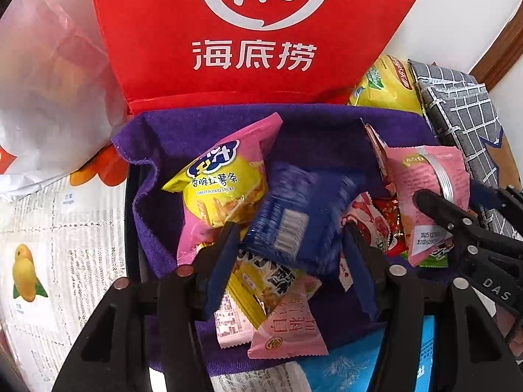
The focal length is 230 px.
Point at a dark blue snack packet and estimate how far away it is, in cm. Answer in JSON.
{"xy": [295, 228], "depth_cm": 10.7}
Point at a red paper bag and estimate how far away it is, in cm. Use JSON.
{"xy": [221, 9], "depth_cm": 11.3}
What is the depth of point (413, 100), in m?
0.277
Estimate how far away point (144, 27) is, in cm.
10.4
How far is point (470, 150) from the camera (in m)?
0.277
